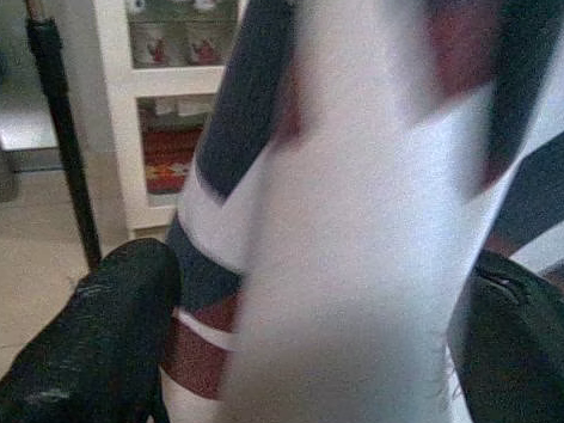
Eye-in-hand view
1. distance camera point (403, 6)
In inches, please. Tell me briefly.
The estimated depth of point (403, 6) from the camera is 2.6 in.
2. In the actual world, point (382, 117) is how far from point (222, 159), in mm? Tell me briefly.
The distance of point (382, 117) from point (222, 159) is about 38 mm.
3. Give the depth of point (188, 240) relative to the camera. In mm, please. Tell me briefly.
Along the camera's viewing axis, point (188, 240) is 107 mm out.
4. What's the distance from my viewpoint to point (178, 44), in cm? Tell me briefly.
The distance between the lens and point (178, 44) is 102.9 cm.
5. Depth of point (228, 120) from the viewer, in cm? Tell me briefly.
In camera coordinates, point (228, 120) has a depth of 9.4 cm.
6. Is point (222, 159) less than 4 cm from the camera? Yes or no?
no
